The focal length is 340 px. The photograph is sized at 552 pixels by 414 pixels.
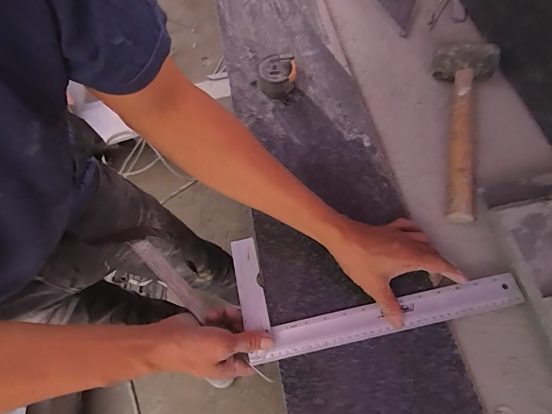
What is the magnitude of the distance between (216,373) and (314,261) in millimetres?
190

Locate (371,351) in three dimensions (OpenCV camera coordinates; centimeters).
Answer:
(11.9, 18.0, 42.7)

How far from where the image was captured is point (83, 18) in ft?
0.70

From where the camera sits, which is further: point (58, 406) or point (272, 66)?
point (58, 406)

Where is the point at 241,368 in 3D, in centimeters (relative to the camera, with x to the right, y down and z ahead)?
(-4.3, 19.9, 42.3)

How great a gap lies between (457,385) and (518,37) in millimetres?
570

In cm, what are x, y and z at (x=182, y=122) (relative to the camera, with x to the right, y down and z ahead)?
(-9.4, -8.5, 34.5)

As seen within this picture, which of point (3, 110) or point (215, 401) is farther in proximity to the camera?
point (215, 401)

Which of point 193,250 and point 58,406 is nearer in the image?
point 193,250

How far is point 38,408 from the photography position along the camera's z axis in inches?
37.60

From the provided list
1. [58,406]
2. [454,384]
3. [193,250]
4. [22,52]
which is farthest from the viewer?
[58,406]

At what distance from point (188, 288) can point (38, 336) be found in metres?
0.17

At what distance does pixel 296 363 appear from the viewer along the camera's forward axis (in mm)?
428

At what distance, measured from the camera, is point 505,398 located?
410 millimetres

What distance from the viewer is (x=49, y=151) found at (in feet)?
0.88

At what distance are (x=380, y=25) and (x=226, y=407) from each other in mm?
1169

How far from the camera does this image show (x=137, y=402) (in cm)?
114.7

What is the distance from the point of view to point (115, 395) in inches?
46.27

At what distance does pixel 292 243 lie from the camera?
494 millimetres

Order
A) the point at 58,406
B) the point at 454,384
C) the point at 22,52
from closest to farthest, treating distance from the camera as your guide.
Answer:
the point at 22,52 → the point at 454,384 → the point at 58,406

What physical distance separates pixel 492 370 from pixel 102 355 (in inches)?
17.86

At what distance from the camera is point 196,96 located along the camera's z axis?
1.130 ft

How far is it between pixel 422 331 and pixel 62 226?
17.61 inches
